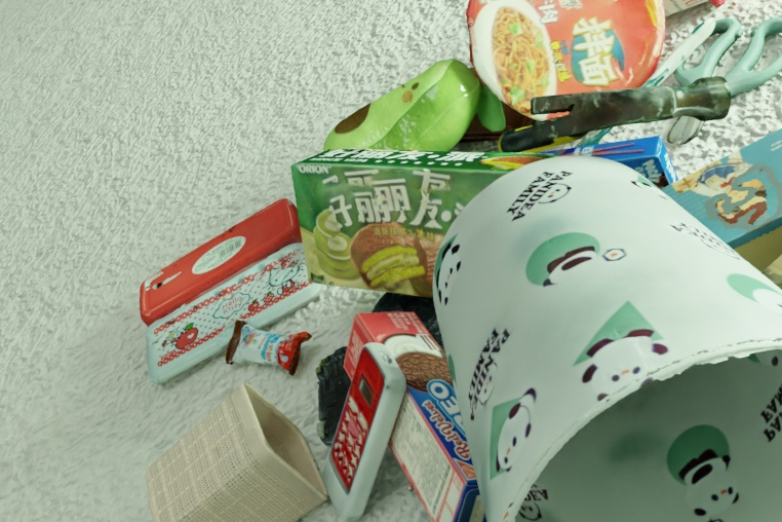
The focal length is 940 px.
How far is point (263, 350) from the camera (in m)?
0.88
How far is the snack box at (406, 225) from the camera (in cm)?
80.3
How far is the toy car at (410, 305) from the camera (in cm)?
81.9
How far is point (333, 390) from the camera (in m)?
0.78
